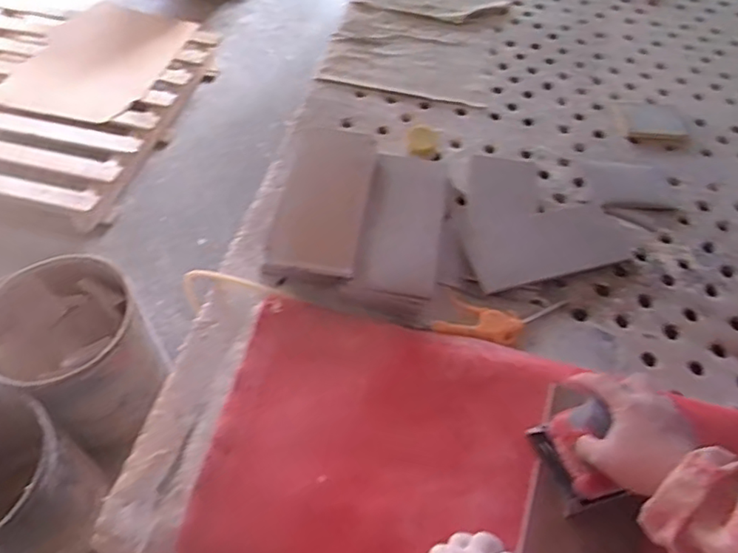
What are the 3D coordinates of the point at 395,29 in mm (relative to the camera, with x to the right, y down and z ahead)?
(63, -575, 1339)

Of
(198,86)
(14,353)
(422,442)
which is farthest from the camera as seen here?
(198,86)

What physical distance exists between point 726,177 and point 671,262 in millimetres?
254

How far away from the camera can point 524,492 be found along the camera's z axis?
673 mm

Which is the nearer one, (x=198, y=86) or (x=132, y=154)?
(x=132, y=154)

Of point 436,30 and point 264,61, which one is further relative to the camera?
point 264,61

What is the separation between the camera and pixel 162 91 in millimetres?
2069

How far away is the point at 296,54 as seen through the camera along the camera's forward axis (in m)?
2.416

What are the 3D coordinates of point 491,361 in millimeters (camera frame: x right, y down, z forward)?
(166, 116, 781)

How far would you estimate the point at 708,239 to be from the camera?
98.8cm

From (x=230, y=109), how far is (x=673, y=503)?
2173 millimetres

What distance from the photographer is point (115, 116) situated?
6.584 feet

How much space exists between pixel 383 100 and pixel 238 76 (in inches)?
54.19

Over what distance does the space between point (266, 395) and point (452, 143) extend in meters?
0.634

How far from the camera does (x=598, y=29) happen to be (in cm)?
136.3

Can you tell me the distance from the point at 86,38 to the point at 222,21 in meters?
0.595

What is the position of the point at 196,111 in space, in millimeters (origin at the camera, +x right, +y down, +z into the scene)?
(-671, -642, 2239)

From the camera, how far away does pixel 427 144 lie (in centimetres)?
105.1

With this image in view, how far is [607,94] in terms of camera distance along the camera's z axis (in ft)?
3.981

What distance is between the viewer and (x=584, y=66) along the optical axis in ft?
4.151

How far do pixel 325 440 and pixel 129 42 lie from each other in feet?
6.728

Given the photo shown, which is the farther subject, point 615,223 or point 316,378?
point 615,223

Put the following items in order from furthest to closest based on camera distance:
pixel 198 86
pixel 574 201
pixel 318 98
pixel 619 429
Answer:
pixel 198 86, pixel 318 98, pixel 574 201, pixel 619 429
